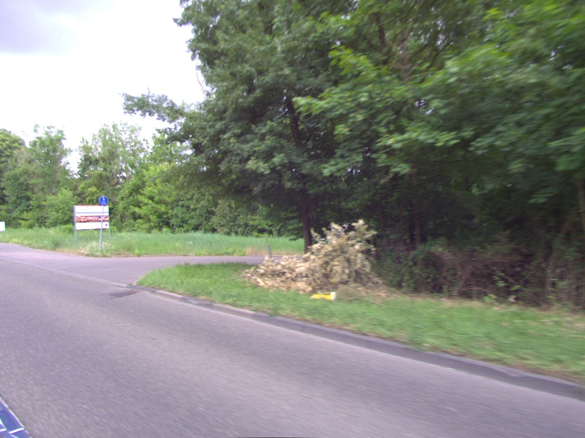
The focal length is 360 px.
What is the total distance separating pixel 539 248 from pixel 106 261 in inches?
568

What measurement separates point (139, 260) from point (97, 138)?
2236 inches

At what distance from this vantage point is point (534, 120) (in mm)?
6050

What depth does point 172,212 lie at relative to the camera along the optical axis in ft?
129

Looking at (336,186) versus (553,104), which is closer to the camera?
(553,104)

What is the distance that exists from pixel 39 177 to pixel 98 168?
27.8 metres

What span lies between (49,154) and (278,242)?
2253 inches

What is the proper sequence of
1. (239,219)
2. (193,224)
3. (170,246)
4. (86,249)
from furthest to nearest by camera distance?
(193,224)
(239,219)
(170,246)
(86,249)

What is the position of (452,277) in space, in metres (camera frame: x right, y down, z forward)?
(3.51, 1.25, 8.19)

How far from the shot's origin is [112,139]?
56.7 m

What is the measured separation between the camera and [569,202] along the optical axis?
285 inches

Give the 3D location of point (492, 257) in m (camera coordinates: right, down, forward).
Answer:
(4.09, 0.76, 7.69)

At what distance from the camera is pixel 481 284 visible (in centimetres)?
815

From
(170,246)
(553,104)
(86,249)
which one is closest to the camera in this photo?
(553,104)

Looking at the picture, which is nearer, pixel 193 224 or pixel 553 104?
pixel 553 104

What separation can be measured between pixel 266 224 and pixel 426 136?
81.0 feet

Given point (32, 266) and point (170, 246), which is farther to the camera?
point (170, 246)

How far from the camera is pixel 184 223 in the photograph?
38.5 m

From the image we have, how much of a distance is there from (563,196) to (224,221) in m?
28.7

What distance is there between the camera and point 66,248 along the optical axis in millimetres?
19998

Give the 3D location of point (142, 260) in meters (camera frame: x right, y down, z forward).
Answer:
(-6.68, 1.78, 15.94)

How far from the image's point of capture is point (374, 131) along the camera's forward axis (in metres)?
7.11

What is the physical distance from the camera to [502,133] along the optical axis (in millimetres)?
5931
